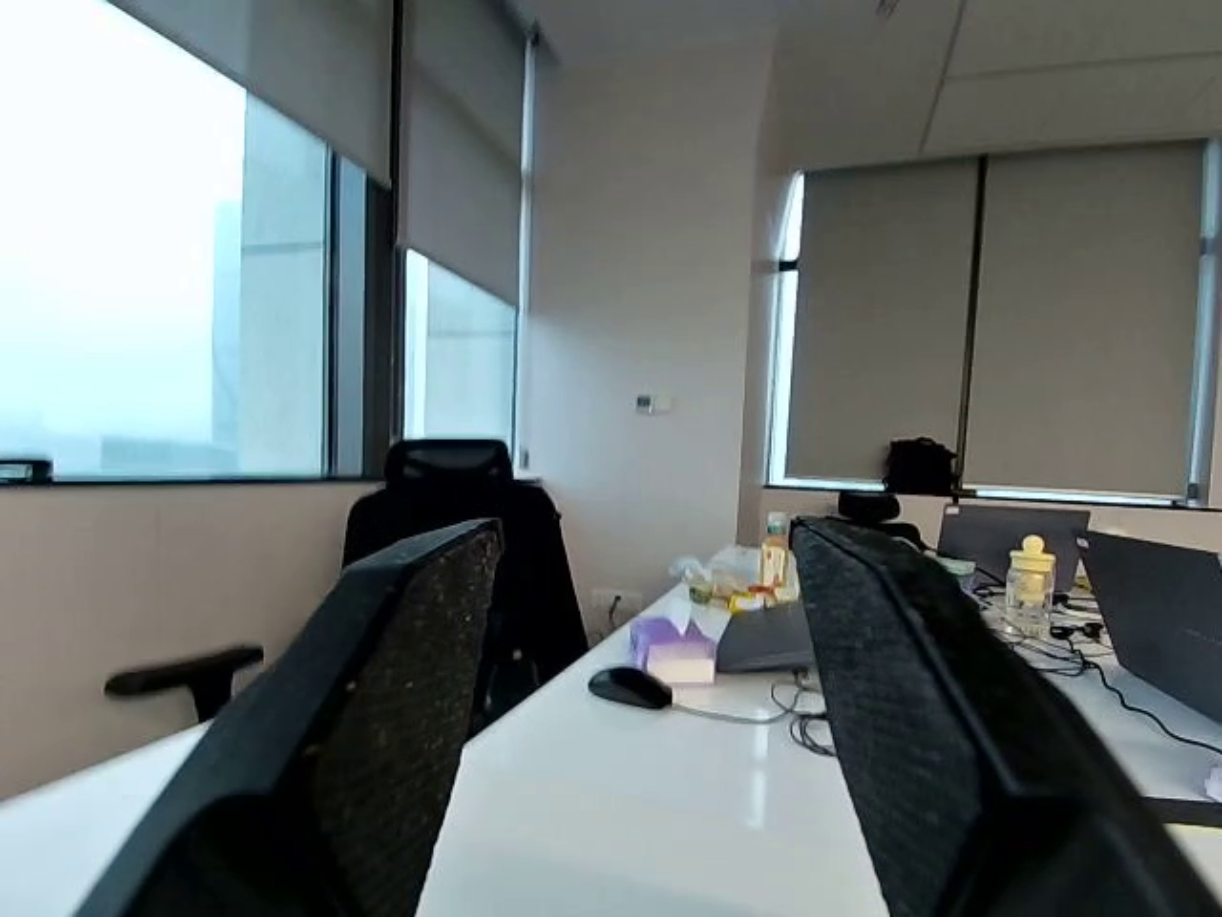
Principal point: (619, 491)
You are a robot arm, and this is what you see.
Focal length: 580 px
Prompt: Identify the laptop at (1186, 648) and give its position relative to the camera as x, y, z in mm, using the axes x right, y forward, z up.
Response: (698, 723, -191)

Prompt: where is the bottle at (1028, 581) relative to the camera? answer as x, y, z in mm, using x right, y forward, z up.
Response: (719, 1057, -154)

